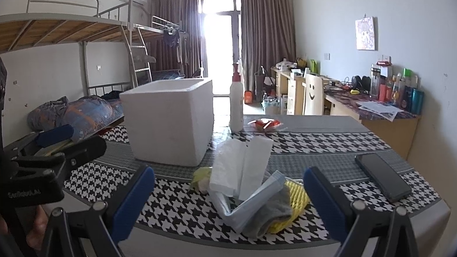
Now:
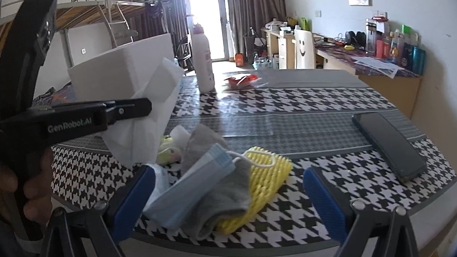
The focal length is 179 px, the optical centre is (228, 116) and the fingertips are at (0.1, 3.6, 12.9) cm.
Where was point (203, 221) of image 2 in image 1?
[260, 225]
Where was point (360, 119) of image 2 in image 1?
[361, 158]
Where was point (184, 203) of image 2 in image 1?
[249, 212]
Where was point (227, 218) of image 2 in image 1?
[278, 221]
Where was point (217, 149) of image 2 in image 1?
[278, 174]
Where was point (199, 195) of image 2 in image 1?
[258, 207]
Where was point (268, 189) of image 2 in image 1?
[300, 204]
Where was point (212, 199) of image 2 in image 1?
[267, 210]
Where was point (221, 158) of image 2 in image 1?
[281, 179]
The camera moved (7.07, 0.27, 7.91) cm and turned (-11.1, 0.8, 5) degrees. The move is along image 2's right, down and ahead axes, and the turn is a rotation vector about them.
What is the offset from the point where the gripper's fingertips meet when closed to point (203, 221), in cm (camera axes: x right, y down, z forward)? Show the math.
Match in image 1: (260, 225)
Lens distortion: too large to triangulate
Estimated depth ≈ 13.3 cm
Right of the camera ≈ -2.2 cm
Down from the camera ≈ 9.0 cm
From the fingertips = (right, down, depth) - fingertips = (-2.2, 9.0, 13.3) - (0.1, 3.6, 12.9) = (-2.3, 5.4, 0.4) cm
Between the fingers? no
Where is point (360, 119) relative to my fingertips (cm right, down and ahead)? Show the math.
Match in image 1: (361, 158)
Lens distortion: too large to triangulate
Estimated depth ≈ 24.7 cm
Right of the camera ≈ 22.8 cm
Down from the camera ≈ 0.5 cm
From the fingertips = (right, down, depth) - fingertips = (22.8, 0.5, 24.7) - (0.1, 3.6, 12.9) = (22.7, -3.1, 11.8) cm
Between the fingers? no
